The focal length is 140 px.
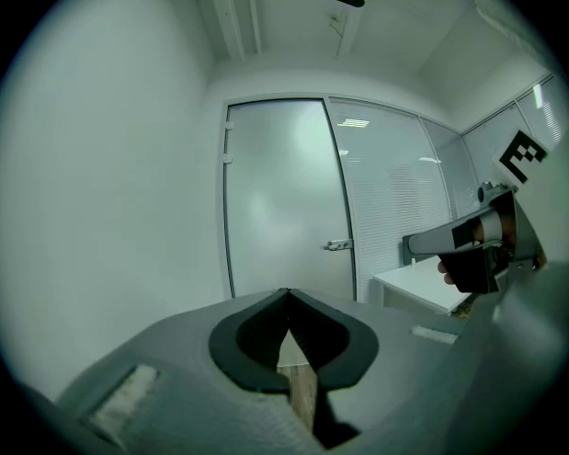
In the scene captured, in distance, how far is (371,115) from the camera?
3.142ft

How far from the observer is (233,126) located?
0.95 m

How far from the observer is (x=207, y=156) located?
0.89 metres

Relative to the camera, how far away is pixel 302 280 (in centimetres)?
88.6

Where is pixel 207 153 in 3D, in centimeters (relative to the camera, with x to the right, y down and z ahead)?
(-58.7, -56.2, 89.2)

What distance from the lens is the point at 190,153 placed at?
870 millimetres

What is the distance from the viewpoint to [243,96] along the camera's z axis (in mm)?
945

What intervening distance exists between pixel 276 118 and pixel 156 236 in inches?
47.00

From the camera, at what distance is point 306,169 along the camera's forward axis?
928 millimetres

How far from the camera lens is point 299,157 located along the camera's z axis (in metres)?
0.93

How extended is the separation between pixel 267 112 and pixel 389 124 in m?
1.17

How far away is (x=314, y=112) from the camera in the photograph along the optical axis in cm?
95.8

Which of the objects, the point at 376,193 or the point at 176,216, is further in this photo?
the point at 376,193

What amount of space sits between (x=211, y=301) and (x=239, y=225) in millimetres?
567

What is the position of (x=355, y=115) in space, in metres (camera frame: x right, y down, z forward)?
(0.641, -1.008, 0.953)

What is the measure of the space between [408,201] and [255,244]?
1.26 m

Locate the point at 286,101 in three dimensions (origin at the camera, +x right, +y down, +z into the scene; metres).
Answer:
(0.016, -1.119, 0.967)

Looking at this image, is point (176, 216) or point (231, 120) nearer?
point (176, 216)

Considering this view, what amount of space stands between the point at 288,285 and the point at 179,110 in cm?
149.6

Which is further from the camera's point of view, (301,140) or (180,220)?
(301,140)

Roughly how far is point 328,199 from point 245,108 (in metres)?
1.08
